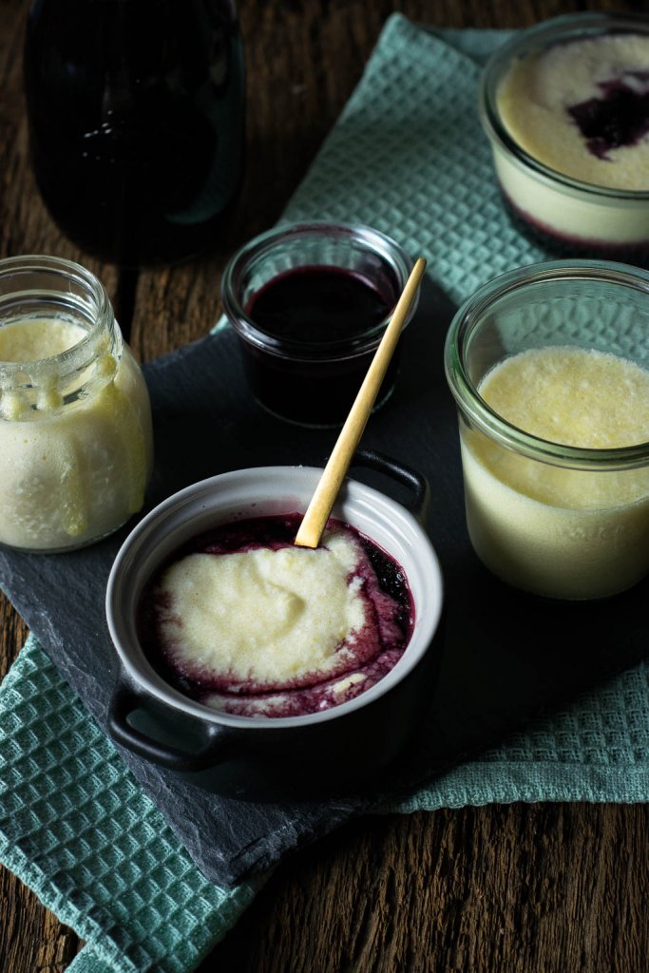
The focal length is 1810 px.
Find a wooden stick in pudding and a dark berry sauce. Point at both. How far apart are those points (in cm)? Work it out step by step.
Wooden stick in pudding: pixel (357, 418), depth ≈ 55.7 cm
Dark berry sauce: pixel (300, 689), depth ≈ 51.4 cm
Difference across the image ≈ 8.0 cm
Depth difference = 55.7 − 51.4 = 4.3 cm
Total distance = √(difference across the image² + depth difference²) = √(8.0² + 4.3²) = 9.1 cm
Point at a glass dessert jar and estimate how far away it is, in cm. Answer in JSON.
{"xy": [314, 315], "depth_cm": 63.0}
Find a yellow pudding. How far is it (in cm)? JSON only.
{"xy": [264, 611], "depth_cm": 52.4}
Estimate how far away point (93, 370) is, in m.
0.562
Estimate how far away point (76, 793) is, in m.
0.544
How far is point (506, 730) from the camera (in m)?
0.555
